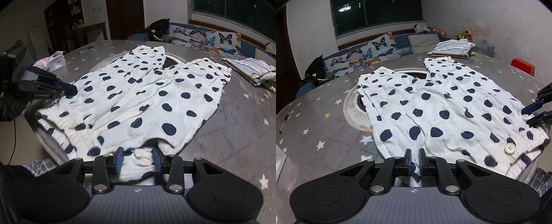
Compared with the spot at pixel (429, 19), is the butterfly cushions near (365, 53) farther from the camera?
No.
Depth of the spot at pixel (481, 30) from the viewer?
Along the camera's viewing axis, the spot at pixel (481, 30) is 4.6 feet out.
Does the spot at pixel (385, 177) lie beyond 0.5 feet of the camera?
No.
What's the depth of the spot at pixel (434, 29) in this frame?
Looking through the camera, the spot at pixel (434, 29) is about 7.1 feet away.
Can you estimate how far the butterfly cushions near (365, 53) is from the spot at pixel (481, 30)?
The butterfly cushions near (365, 53) lies at a distance from the spot at pixel (481, 30) of about 5.9 feet.
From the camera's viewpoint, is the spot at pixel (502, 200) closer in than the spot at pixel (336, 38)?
Yes.
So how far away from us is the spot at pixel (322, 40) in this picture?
The camera is separated from the spot at pixel (322, 40) by 4.2 feet.
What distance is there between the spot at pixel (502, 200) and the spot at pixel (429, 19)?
In the real scene, the spot at pixel (502, 200) and the spot at pixel (429, 19) are separated by 10.1 feet, point to point.
